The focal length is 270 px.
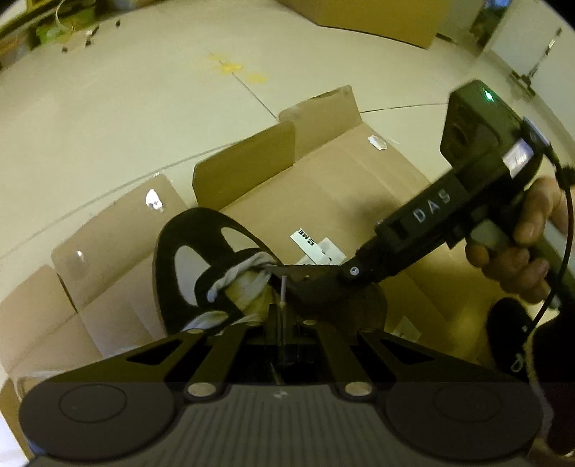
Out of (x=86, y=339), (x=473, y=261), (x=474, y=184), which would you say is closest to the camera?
(x=474, y=184)

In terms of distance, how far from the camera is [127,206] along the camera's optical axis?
0.224 metres

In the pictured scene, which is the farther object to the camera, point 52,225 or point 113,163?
point 113,163

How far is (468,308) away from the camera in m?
0.266

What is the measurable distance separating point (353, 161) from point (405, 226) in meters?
0.233

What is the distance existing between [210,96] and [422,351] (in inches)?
16.18

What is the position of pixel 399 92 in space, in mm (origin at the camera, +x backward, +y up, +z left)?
(-468, 340, -261)

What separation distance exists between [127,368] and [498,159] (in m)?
0.177

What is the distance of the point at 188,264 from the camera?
17.7 centimetres

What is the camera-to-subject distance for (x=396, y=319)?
0.245 meters

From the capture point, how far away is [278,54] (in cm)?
45.0

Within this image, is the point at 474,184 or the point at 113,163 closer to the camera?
the point at 474,184

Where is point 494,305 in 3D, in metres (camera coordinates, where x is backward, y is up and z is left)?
(-0.270, -0.079, -0.292)

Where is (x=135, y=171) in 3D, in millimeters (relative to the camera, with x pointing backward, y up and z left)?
(-272, 90, 170)

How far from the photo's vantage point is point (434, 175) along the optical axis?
35.7cm

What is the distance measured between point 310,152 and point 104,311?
290 millimetres

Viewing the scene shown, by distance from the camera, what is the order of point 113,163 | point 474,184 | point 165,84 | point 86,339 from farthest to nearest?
point 165,84 → point 113,163 → point 86,339 → point 474,184

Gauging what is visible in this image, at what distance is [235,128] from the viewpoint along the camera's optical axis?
32.5cm

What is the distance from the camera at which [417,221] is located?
0.115 meters

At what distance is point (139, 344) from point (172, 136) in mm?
250

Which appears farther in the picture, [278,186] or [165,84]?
[165,84]

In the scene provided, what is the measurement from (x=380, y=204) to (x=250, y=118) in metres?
0.209

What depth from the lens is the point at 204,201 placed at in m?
0.239
